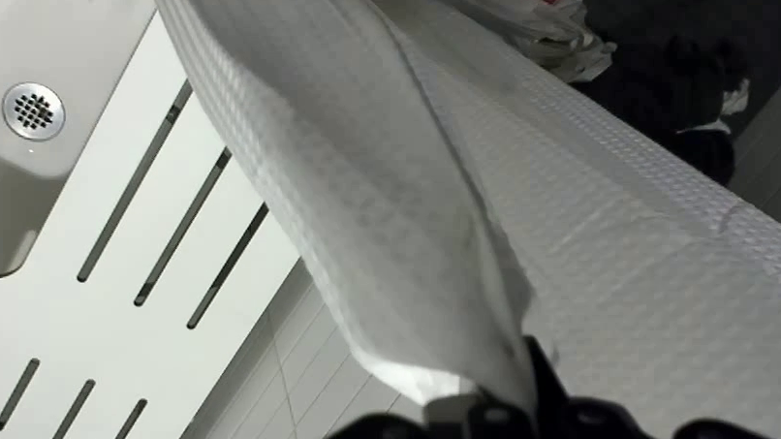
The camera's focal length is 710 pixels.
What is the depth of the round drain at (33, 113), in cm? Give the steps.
Real size ~ 10.9 cm
Endpoints: (33, 82), (33, 140)
Apparent size = 140 - 82 = 58 px
Depth = focal length * real size / apparent size = 710 * 10.9 / 58 = 133.4 cm
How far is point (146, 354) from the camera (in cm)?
114.3
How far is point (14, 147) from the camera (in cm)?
141.2
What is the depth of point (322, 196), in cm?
16.6
